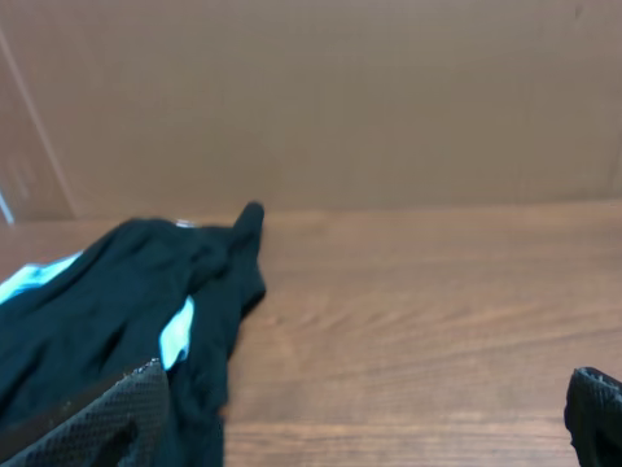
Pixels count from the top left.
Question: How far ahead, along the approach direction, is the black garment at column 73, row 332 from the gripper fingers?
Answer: about 18.9 cm

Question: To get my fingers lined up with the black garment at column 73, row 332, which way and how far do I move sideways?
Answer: left 23.2 cm

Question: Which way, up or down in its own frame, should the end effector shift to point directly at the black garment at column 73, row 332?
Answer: down

